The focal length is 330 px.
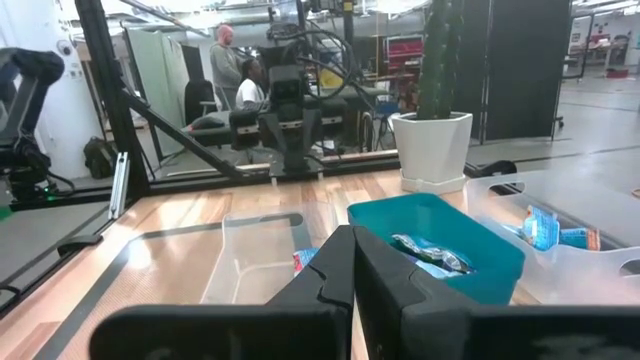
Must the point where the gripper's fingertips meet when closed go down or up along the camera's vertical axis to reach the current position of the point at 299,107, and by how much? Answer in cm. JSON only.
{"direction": "up", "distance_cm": 13.7}

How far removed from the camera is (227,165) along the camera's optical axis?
2.480 feet

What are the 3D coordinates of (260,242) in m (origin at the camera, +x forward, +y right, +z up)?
(0.496, -0.094, -0.091)

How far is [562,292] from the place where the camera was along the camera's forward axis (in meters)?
0.310

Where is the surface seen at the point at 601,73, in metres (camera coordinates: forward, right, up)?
(4.030, 3.479, 1.358)

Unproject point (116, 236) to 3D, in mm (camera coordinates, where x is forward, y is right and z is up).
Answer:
(559, -355, -93)

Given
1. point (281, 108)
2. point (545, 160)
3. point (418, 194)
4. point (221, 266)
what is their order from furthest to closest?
1. point (545, 160)
2. point (281, 108)
3. point (418, 194)
4. point (221, 266)

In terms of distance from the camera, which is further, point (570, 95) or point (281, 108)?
point (570, 95)

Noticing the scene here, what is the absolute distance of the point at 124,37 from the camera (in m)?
3.279

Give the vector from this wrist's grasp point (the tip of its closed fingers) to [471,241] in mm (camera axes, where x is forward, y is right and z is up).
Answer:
(266, 161, -50)

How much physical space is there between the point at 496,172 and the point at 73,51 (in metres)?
4.175

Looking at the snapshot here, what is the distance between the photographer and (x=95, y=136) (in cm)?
355.8

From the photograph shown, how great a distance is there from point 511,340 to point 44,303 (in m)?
0.528

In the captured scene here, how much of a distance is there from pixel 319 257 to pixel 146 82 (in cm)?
394.3

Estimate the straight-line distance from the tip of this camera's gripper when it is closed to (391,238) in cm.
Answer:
35.5

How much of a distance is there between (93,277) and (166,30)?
3919mm

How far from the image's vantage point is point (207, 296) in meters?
0.302

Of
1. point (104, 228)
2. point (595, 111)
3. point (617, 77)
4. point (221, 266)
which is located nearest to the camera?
point (221, 266)

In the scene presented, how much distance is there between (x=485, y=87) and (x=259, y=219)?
145.97 inches

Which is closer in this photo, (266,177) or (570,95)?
(266,177)

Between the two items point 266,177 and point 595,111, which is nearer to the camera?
point 266,177

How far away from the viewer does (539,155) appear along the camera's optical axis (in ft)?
10.427

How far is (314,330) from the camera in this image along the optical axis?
0.118 feet

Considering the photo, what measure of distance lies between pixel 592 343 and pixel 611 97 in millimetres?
5702

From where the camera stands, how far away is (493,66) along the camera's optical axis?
11.436 ft

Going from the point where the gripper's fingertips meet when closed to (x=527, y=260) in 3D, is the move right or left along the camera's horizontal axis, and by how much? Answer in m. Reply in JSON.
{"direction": "right", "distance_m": 0.201}

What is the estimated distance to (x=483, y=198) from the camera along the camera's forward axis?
1.504 feet
